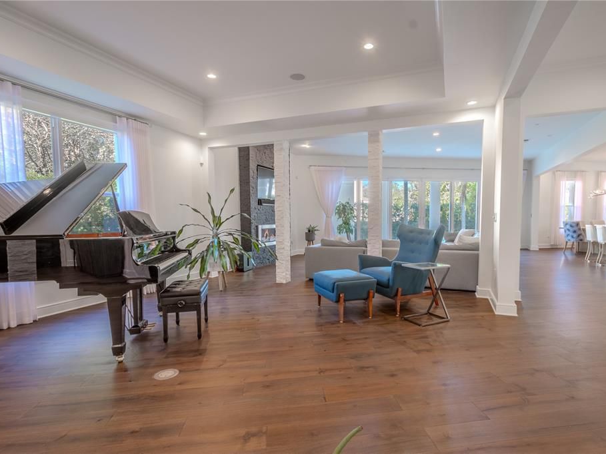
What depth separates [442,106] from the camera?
160 inches

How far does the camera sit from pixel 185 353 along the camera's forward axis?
8.54 ft

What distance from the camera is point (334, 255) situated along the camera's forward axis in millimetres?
5116

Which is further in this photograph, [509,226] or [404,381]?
[509,226]

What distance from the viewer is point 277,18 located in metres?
2.80

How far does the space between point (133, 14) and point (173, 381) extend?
3.31 meters

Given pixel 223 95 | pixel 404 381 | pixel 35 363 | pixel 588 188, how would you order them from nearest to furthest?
1. pixel 404 381
2. pixel 35 363
3. pixel 223 95
4. pixel 588 188

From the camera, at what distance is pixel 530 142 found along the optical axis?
7.15 meters

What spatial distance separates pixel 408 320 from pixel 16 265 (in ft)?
11.9

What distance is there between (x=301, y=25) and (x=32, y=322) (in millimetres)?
4503

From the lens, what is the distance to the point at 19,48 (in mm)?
2934

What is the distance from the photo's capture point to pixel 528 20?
2.22 meters

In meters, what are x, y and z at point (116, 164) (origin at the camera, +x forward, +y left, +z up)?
(3.02, 1.91, 0.65)

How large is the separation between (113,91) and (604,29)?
549 centimetres

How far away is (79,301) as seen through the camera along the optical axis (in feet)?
13.3

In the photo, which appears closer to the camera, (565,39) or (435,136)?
(565,39)

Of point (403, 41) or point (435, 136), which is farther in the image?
point (435, 136)

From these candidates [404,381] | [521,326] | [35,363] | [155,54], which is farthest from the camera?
[155,54]

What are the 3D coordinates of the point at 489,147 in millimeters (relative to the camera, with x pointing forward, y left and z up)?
(4076, -2742, 1168)

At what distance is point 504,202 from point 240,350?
3.43 meters

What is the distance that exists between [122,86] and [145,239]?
2371mm

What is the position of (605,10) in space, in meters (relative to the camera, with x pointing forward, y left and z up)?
(2.42, -2.69, 1.92)

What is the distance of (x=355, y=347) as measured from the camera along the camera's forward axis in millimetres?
2619
